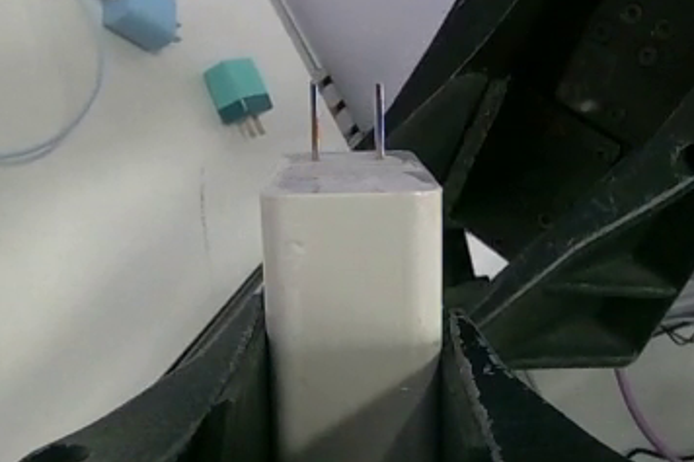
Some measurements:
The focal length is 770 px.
Vertical direction of the small teal plug from the white charger block at [353, 322] in the frame: up
Left/right direction to push the small teal plug to the white charger block at [353, 322]: right.
Pushing the white charger block at [353, 322] to the small teal plug moves it, in depth from the camera, farther
